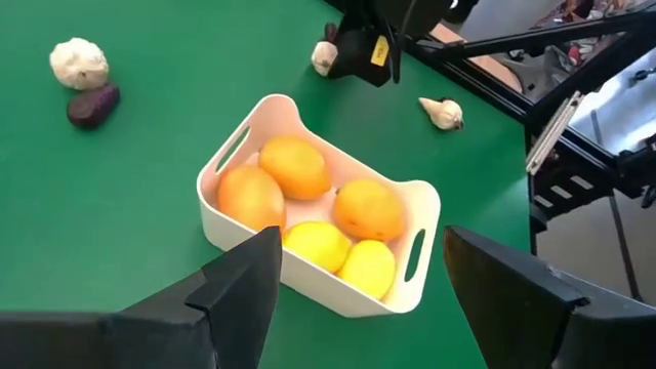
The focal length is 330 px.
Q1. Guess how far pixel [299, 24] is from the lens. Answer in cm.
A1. 50.4

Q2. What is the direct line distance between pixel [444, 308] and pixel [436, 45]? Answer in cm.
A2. 44.6

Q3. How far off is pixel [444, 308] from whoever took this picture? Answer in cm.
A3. 36.3

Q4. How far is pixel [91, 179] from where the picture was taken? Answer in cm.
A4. 28.7

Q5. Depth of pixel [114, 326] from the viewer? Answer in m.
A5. 0.036

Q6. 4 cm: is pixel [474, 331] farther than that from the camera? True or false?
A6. True.

